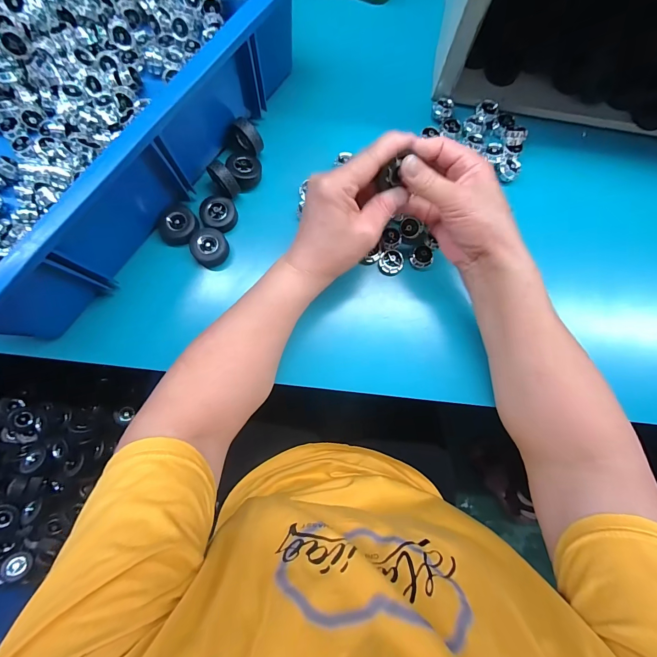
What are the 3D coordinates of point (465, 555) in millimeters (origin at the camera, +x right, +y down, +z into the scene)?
(112, 186, 275)

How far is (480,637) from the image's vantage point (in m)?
0.204

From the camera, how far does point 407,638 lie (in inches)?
7.78

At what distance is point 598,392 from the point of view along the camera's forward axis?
28.3cm

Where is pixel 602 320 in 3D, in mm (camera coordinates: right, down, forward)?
(364, -10, 447)

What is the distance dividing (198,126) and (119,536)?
0.361m

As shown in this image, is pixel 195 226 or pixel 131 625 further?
pixel 195 226

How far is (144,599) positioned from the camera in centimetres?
18.6

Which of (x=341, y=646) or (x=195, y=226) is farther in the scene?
(x=195, y=226)

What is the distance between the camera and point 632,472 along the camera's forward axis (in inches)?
10.60

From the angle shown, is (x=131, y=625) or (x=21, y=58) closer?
(x=131, y=625)

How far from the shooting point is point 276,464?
1.554 feet

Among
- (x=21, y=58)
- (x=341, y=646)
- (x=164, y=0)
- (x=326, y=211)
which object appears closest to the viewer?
(x=341, y=646)

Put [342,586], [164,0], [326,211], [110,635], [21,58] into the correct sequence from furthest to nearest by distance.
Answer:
[164,0] → [21,58] → [326,211] → [342,586] → [110,635]

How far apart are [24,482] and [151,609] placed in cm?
45.0

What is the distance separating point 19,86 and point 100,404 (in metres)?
0.409

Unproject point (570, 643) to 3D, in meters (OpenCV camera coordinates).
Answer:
(0.141, 0.184, 0.197)

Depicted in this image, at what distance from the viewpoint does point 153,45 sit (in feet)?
1.241

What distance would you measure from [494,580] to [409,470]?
0.230m

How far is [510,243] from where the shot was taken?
10.71 inches

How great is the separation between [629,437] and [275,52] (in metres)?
0.490

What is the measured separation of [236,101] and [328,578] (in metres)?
0.440

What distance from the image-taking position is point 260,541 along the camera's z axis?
0.255m
